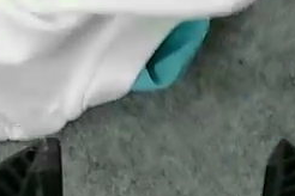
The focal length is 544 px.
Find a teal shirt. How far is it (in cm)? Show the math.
Pixel: (175, 52)
Edges: (160, 47), (186, 67)
Size in pixels = √((186 − 160)² + (67 − 47)²) = 33 px
Real size ≈ 1.5 cm
Depth = focal length × real size ÷ size in pixels = 544 × 1.5 ÷ 33 = 24.7 cm
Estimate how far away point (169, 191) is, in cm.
27.5
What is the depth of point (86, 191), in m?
0.276
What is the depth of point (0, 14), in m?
0.220
